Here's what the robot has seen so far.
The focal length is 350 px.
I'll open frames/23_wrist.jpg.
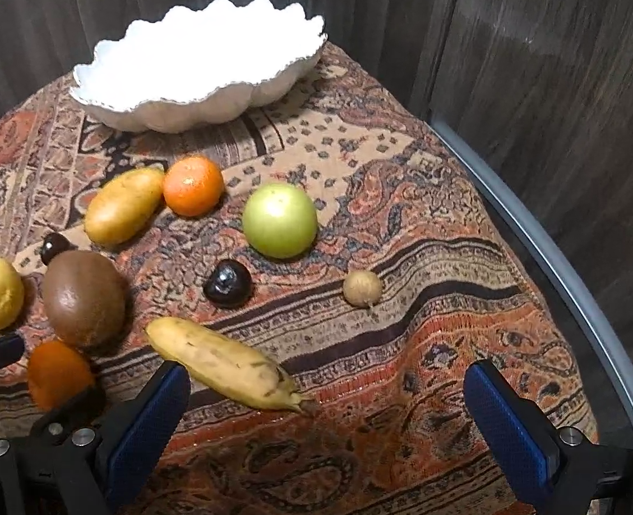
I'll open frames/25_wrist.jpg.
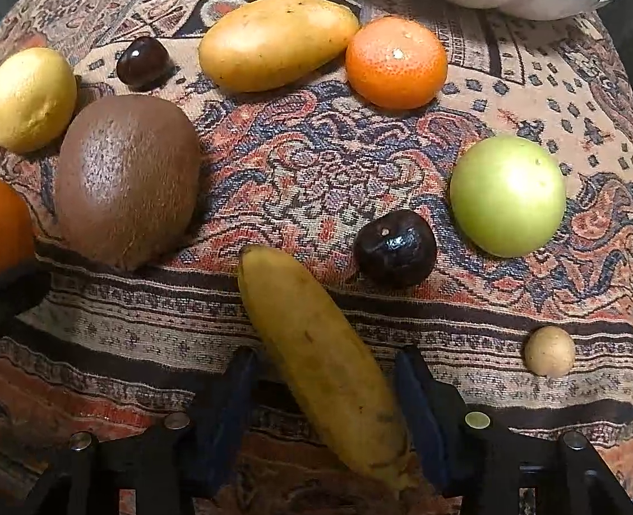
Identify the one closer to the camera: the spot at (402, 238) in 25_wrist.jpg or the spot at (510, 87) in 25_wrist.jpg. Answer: spot at (402, 238) in 25_wrist.jpg
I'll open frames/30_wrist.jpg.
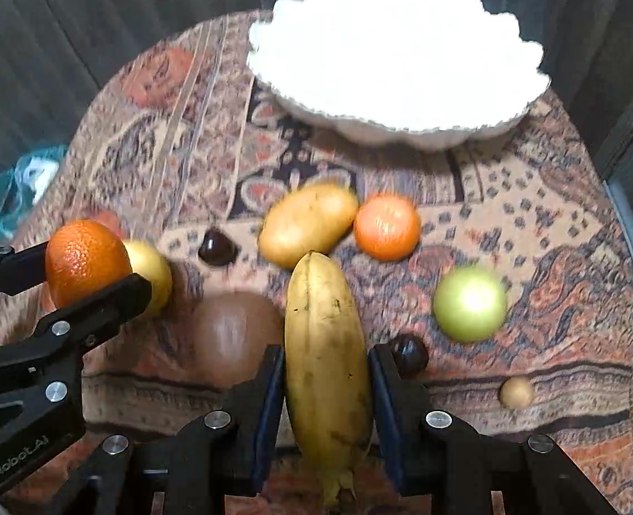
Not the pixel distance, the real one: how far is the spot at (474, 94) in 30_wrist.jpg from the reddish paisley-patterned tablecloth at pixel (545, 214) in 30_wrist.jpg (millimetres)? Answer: 136
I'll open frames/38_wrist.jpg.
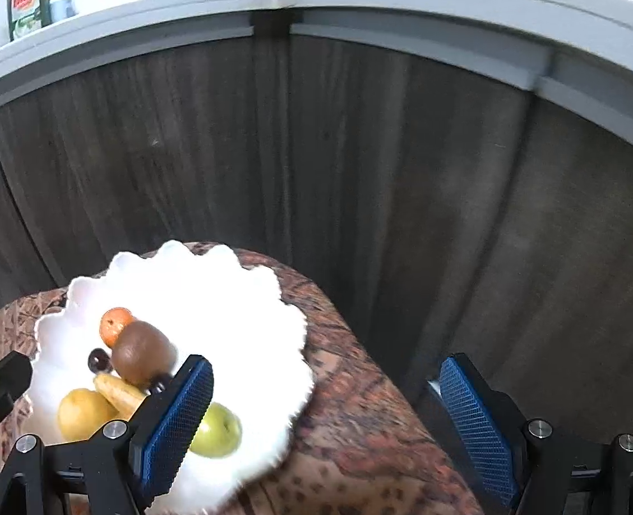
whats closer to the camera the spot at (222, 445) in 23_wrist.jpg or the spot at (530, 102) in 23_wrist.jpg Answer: spot at (222, 445) in 23_wrist.jpg
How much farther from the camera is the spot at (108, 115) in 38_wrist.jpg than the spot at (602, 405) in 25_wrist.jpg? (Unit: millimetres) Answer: 263
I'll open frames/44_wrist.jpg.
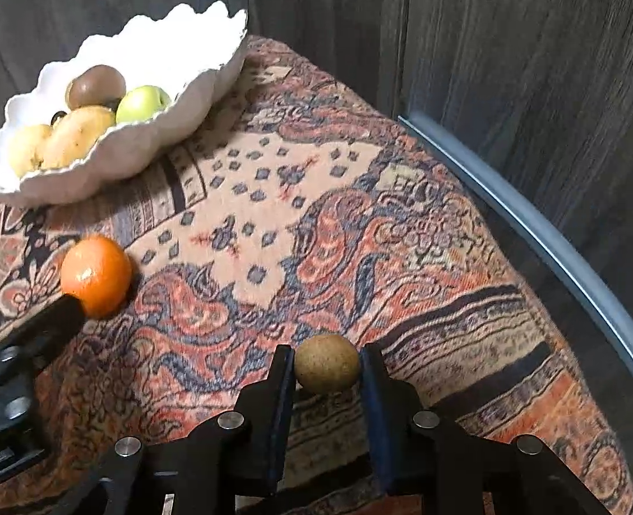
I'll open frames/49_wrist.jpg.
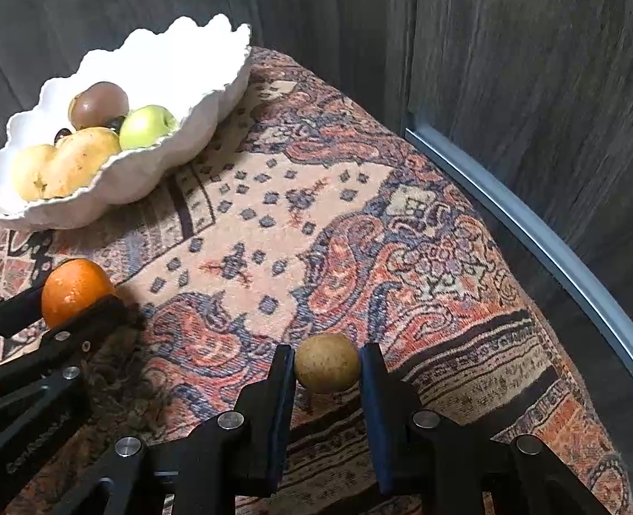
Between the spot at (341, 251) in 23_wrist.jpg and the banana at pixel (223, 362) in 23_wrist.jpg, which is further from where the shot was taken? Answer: spot at (341, 251) in 23_wrist.jpg
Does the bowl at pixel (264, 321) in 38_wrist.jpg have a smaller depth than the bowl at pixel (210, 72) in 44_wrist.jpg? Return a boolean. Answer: false
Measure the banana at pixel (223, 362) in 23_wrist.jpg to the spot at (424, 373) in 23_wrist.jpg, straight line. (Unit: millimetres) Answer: 108
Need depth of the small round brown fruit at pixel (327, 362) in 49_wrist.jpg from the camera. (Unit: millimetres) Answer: 106
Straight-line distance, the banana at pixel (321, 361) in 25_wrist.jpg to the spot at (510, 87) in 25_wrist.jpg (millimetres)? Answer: 178
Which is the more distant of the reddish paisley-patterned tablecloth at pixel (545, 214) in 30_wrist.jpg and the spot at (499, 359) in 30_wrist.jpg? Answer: reddish paisley-patterned tablecloth at pixel (545, 214) in 30_wrist.jpg
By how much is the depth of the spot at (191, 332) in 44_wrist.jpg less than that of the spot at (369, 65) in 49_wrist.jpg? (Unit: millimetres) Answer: 169
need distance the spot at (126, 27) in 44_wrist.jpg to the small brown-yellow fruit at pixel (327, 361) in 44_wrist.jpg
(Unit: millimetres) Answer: 428
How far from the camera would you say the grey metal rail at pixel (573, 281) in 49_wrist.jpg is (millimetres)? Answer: 233
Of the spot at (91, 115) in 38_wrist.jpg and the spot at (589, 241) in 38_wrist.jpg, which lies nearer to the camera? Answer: spot at (589, 241) in 38_wrist.jpg
